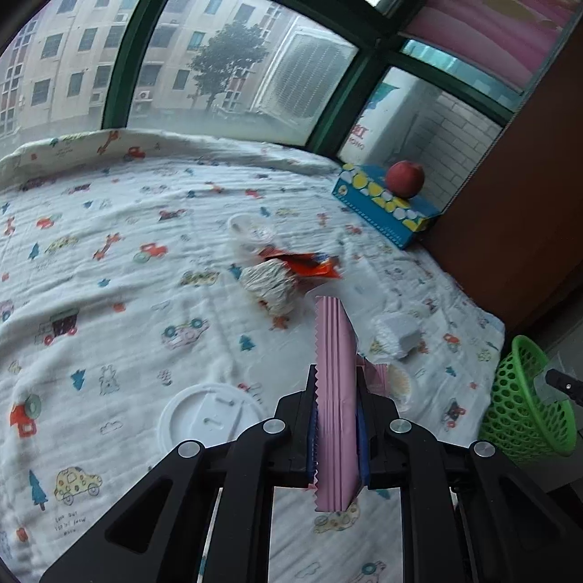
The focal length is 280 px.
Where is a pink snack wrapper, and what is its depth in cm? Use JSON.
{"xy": [337, 476], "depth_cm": 7.9}
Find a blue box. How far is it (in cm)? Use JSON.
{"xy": [359, 187], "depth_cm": 56.9}
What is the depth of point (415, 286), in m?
0.498
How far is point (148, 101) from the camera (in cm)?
33.7
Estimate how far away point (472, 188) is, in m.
0.497
